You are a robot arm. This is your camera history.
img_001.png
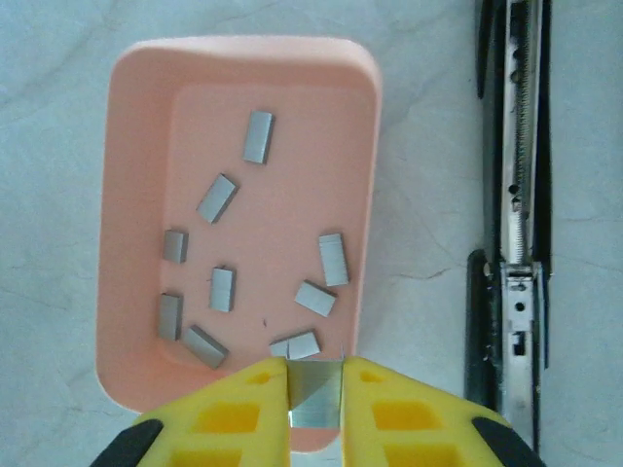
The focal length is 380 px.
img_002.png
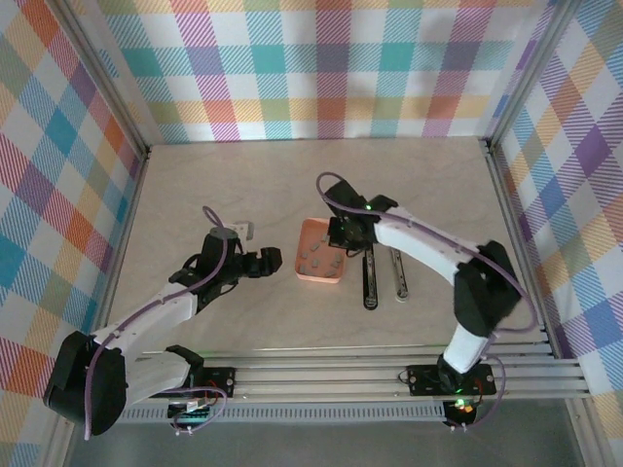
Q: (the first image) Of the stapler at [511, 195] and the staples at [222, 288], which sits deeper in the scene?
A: staples
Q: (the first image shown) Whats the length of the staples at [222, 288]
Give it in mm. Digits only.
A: 24
